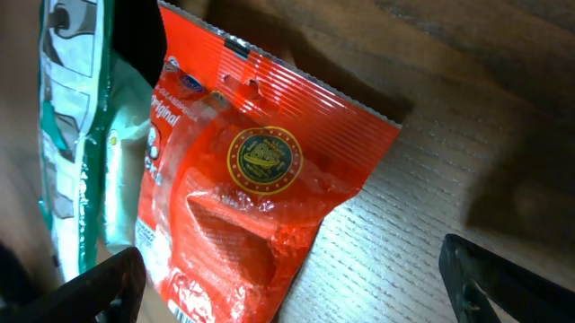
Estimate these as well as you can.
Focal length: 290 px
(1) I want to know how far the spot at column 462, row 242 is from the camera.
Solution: approximately 0.085 m
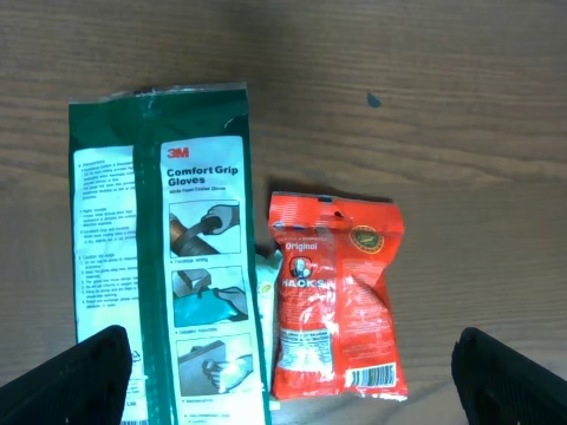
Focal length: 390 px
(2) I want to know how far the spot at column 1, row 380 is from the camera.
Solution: approximately 0.275 m
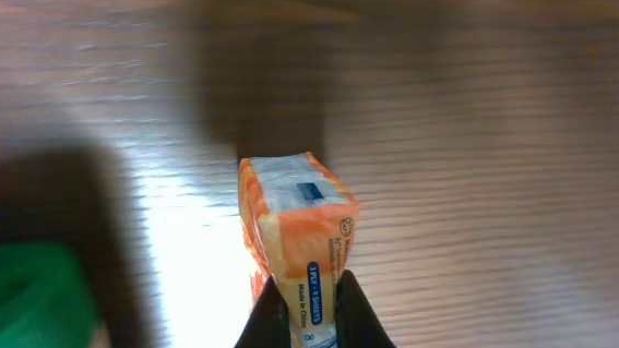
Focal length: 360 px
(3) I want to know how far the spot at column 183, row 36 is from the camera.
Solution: approximately 0.108 m
